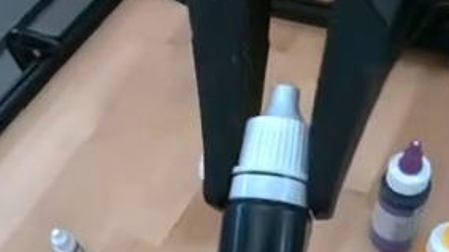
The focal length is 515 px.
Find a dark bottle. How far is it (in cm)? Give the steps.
Position in the image: (259, 237)
Endpoints: (228, 200), (310, 212)
Span in pixels = sqrt((310 - 228)^2 + (212 - 200)^2) = 83 px
Real span: about 1.6 cm
Distance from the camera = focal length * real span / span in pixels = 515 * 1.6 / 83 = 9.9 cm
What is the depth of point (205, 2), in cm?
10.9
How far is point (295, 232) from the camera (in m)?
0.099
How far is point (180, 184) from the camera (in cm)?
48.5
